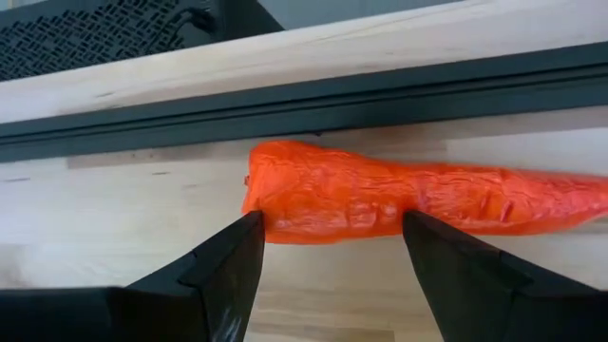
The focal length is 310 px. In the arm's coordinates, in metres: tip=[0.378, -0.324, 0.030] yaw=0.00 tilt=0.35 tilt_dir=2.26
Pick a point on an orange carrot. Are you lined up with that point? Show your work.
Orange carrot: pixel (399, 201)
Where the gripper would land: (335, 223)
Gap right in the image ≈ 0.022 m
Gap up in the image ≈ 0.008 m
Image right, in the arm's axes = (cos(yaw), sin(yaw)) = (cos(0.00), sin(0.00)) = (1.000, 0.000)
Image up, in the arm's axes = (-sin(yaw), cos(yaw)) = (0.000, 1.000)
Move = gap right × image right + gap up × image up = 0.022 × (1.000, 0.000) + 0.008 × (0.000, 1.000) = (0.022, 0.008) m
New position = tip + move = (0.378, -0.324) + (0.022, 0.008) = (0.400, -0.316) m
Length of the move = √(0.022² + 0.008²) = 0.023 m
Lined up (within 0.02 m)? 0.023 ≥ 0.02, so no
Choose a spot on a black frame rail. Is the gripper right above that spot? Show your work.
Black frame rail: pixel (313, 95)
Where the gripper would land: (335, 223)
Gap right in the image ≈ -0.011 m
Gap up in the image ≈ 0.047 m
Image right, in the arm's axes = (cos(yaw), sin(yaw)) = (cos(0.00), sin(0.00)) = (1.000, 0.000)
Image up, in the arm's axes = (-sin(yaw), cos(yaw)) = (0.000, 1.000)
Move = gap right × image right + gap up × image up = -0.011 × (1.000, 0.000) + 0.047 × (0.000, 1.000) = (-0.011, 0.047) m
New position = tip + move = (0.378, -0.324) + (-0.011, 0.047) = (0.367, -0.277) m
Length of the move = √((-0.011)² + 0.047²) = 0.048 m
Lined up (within 0.02 m)? 0.048 ≥ 0.02, so no
